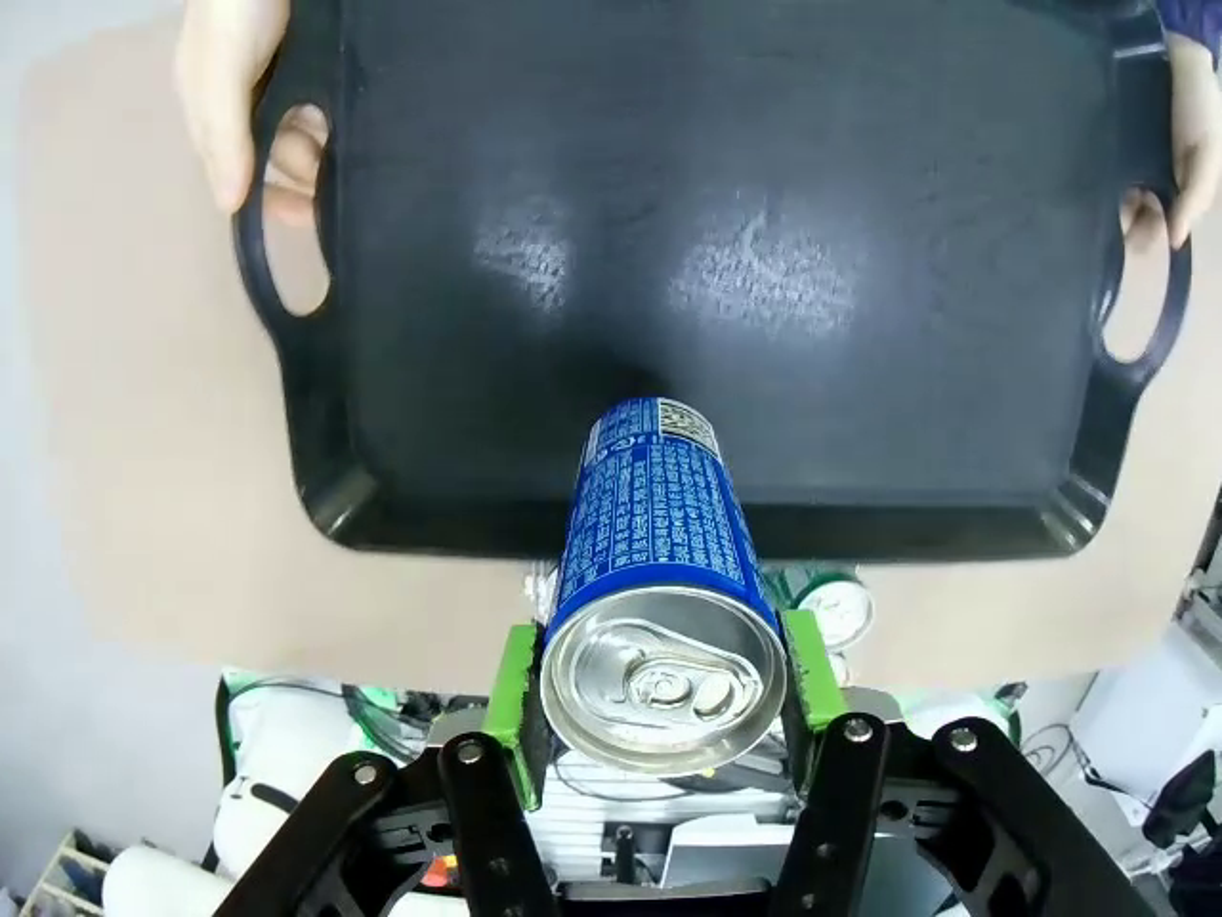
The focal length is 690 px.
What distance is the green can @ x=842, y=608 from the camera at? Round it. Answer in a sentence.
The green can @ x=842, y=608 lies at roughly 40 cm from the camera.
